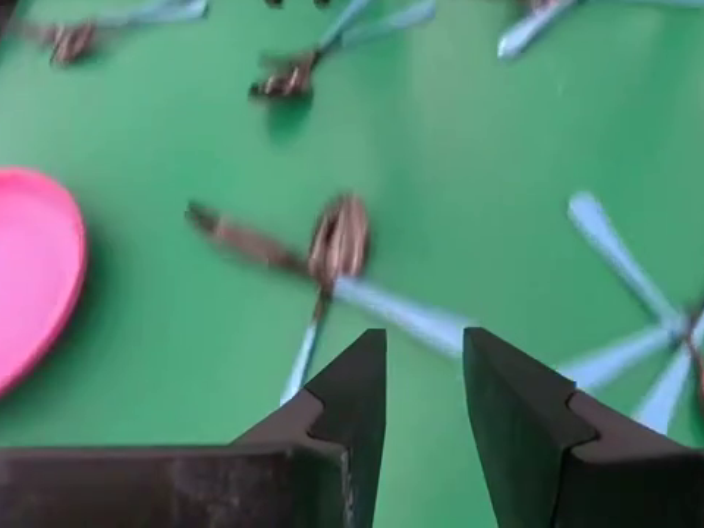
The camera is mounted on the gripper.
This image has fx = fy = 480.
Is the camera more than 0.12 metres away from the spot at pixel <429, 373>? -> Yep
